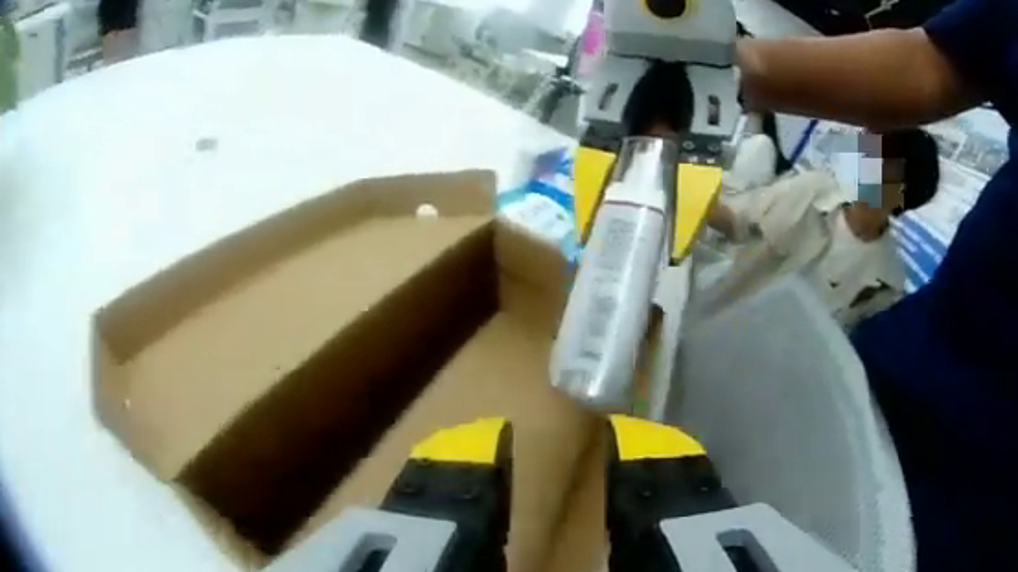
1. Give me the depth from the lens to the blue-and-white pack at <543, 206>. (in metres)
About 0.477 m
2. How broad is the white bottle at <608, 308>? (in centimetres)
About 3.0 cm
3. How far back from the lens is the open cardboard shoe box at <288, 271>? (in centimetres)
About 24.1 cm
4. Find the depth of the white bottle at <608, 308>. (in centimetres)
About 13.4 cm
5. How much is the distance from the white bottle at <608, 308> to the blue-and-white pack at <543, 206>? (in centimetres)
About 35.3 cm
